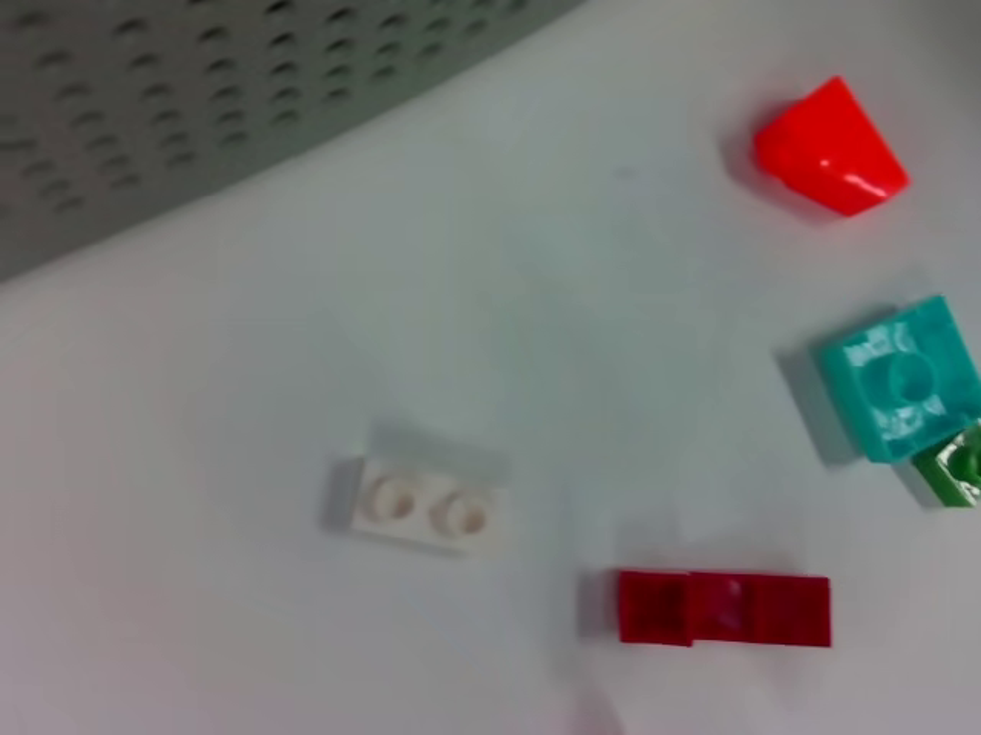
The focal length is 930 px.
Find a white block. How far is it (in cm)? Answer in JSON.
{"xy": [422, 506], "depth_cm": 20.0}
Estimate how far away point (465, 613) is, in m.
0.21
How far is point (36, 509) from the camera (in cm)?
19.1
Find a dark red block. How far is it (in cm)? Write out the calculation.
Pixel: (721, 605)
Endpoints: (692, 606), (830, 612)
Span in pixels = √((830 − 692)² + (612 − 606)²) = 138 px
Physical span ≈ 3.2 cm
Distance from the camera = focal length × physical span ÷ span in pixels = 930 × 3.2 ÷ 138 = 21.6 cm
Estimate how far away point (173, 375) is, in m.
0.20
